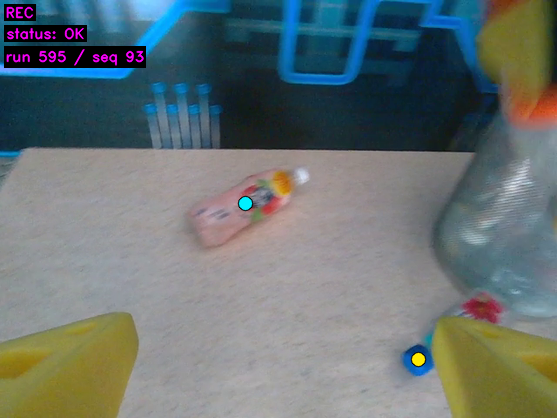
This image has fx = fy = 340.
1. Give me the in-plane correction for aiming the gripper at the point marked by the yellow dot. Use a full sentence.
The alignment correction needed for the point marked by the yellow dot in the gripper's frame is 0.155 m to the right and 0.255 m down.
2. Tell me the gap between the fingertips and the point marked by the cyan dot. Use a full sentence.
The point marked by the cyan dot sits 0.416 m from the gripper's fingertips.
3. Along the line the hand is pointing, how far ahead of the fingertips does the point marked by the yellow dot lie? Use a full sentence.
The along-axis distance from the fingertips to the point marked by the yellow dot works out to 0.199 m.
